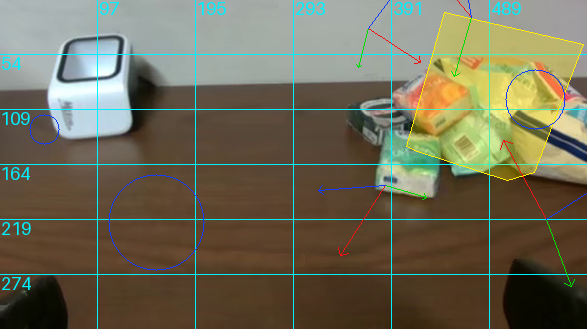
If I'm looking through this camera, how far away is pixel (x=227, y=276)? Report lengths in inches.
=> 12.4 in.
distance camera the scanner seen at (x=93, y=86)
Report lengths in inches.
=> 18.1 in.
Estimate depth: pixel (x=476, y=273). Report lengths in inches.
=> 12.4 in.
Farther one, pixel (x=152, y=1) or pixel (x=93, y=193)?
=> Pixel (x=152, y=1).
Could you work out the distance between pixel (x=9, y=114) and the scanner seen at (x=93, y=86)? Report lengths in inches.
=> 7.2 in.
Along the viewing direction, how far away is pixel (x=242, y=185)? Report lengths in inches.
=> 16.1 in.
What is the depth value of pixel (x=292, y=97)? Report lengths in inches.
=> 22.6 in.
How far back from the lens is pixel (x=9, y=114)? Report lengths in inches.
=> 21.7 in.
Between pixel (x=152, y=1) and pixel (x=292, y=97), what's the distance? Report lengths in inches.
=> 8.8 in.
